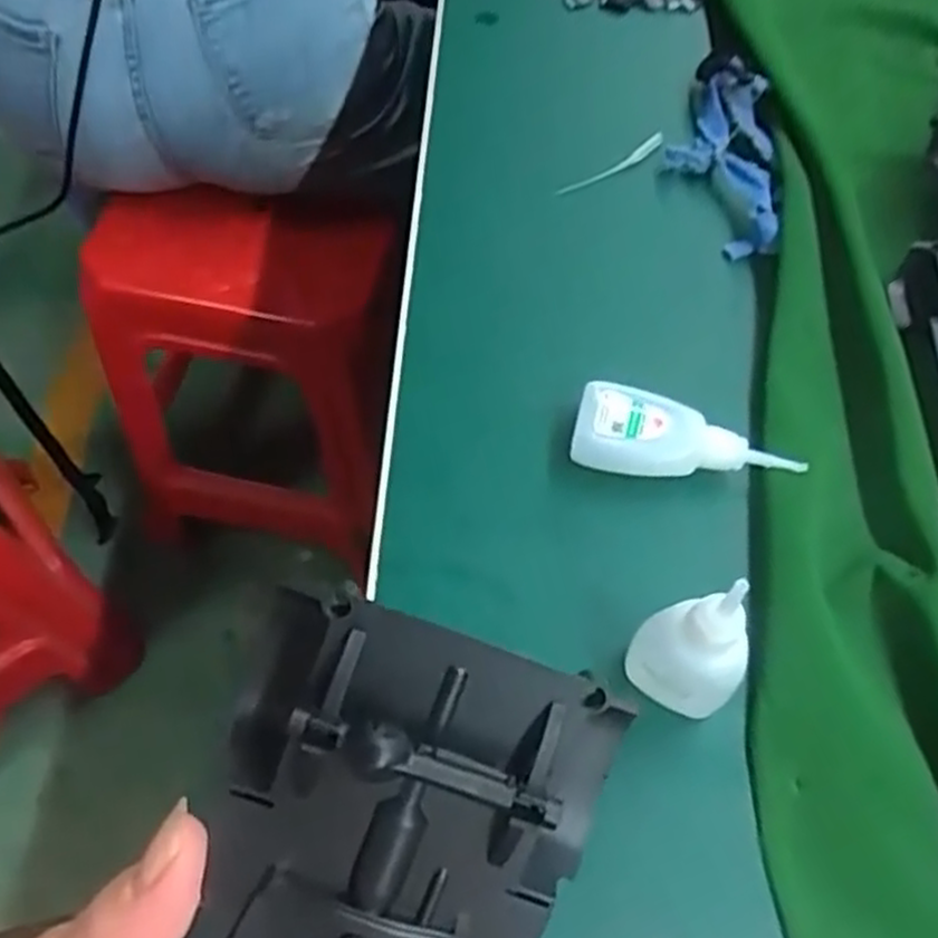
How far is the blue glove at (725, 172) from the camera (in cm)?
42.0
